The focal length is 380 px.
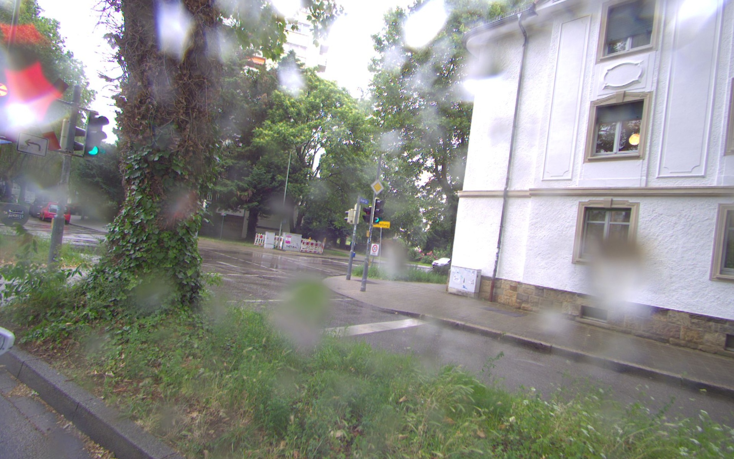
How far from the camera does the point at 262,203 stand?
34.3 metres

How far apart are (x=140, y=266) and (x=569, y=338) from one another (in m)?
8.60

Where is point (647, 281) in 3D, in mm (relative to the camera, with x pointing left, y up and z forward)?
(-7465, -1075, 10091)

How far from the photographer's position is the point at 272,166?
125ft

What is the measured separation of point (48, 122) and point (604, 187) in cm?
1321

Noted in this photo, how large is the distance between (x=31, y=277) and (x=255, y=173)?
2688 cm

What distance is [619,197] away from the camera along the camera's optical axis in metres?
10.7

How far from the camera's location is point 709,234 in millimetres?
9259

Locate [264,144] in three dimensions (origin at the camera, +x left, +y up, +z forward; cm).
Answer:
(883, 779, 3196)

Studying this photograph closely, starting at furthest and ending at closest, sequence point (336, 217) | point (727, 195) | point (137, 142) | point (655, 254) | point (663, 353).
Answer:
point (336, 217) → point (137, 142) → point (655, 254) → point (727, 195) → point (663, 353)

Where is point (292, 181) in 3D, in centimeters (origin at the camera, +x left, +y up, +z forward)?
(706, 516, 3502)

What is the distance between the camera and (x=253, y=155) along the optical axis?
112ft

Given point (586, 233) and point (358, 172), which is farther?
point (358, 172)

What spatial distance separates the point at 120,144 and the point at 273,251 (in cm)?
1633

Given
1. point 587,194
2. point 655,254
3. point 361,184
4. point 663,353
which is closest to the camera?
point 663,353

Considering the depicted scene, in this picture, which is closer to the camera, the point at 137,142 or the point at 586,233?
the point at 586,233

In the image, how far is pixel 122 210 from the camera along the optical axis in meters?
40.5

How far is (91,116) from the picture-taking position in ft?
22.5

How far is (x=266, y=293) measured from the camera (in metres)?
9.60

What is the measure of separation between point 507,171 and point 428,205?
861cm

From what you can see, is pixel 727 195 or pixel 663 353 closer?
pixel 663 353

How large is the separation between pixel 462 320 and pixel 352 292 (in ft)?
14.7

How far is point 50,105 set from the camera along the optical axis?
655cm
